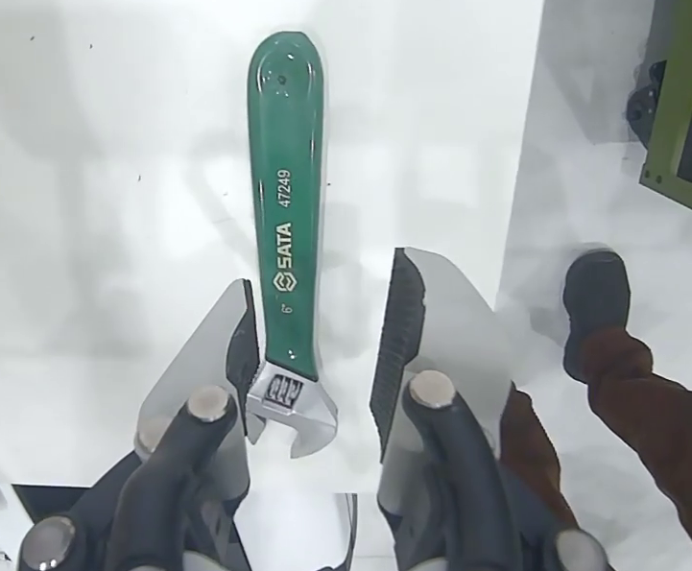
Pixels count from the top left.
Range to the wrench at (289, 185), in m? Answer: approximately 0.138 m
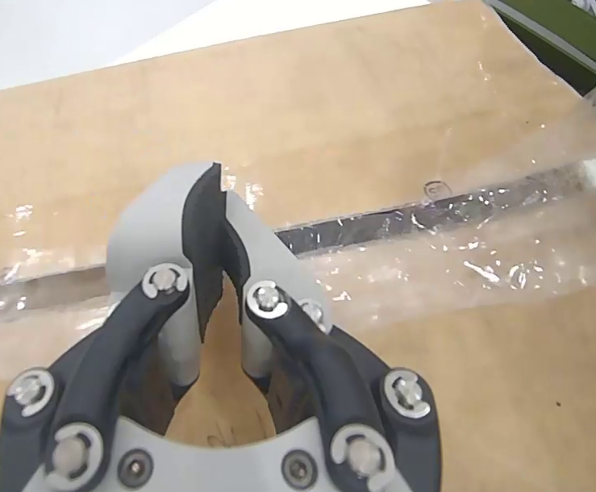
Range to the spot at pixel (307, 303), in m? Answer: approximately 0.100 m
